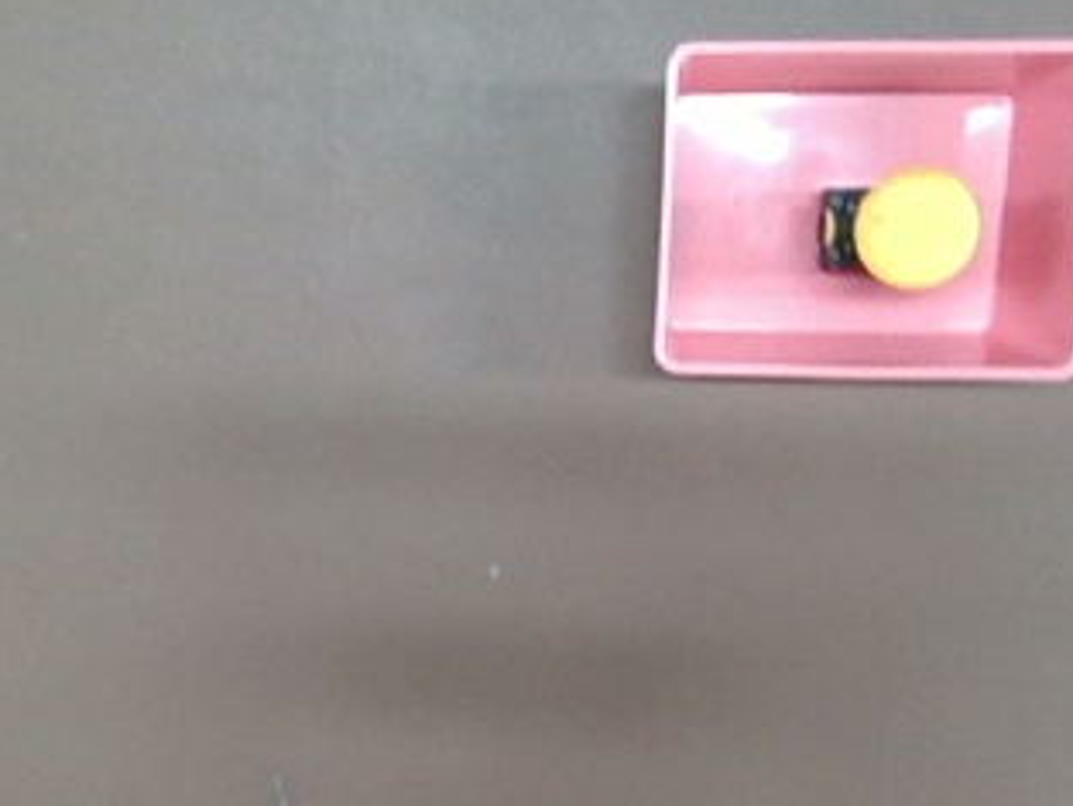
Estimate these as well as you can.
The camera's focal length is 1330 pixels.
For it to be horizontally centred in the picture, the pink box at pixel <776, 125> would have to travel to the left.
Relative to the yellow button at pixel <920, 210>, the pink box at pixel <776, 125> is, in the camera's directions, 2.4 cm to the left, 5.1 cm up and 7.5 cm forward.
